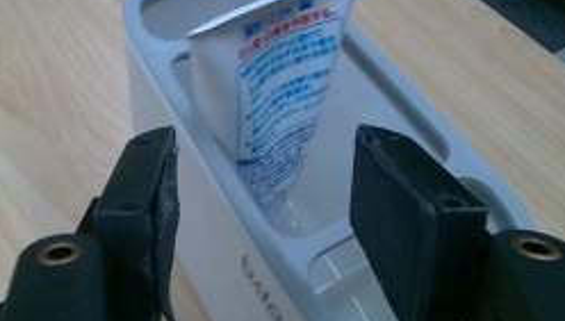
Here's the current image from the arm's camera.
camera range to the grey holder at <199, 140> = 14.3cm.
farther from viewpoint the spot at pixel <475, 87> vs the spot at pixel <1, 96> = The spot at pixel <475, 87>.
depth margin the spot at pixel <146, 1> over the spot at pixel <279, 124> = 2.3cm.
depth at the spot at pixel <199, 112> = 14.4cm.
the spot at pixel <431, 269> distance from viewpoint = 7.5cm.
